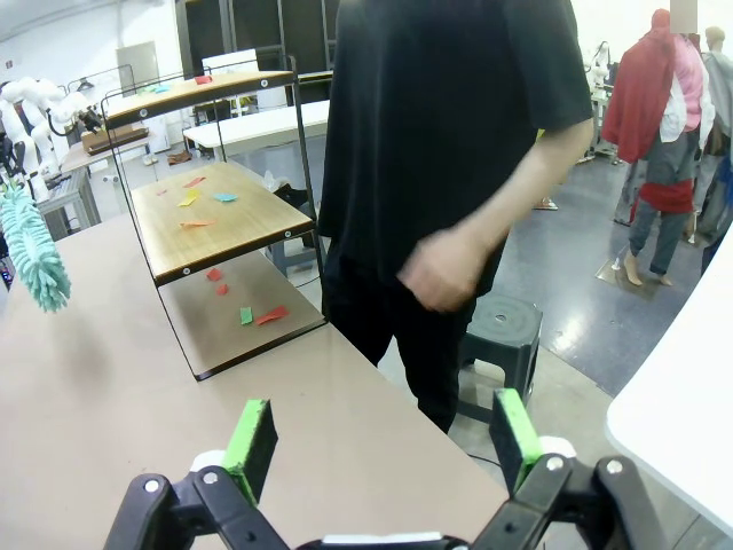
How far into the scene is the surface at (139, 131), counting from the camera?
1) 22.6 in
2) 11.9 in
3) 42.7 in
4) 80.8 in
4)
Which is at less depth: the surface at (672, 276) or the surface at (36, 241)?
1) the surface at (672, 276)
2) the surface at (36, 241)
2)
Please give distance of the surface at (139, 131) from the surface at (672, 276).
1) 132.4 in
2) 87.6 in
1)
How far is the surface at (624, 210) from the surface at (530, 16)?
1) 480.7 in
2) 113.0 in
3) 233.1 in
2)
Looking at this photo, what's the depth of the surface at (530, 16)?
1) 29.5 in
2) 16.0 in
2)
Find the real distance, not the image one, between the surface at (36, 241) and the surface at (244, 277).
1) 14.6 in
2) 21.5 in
1)
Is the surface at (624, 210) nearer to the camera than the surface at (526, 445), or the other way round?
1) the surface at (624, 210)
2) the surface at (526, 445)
2)
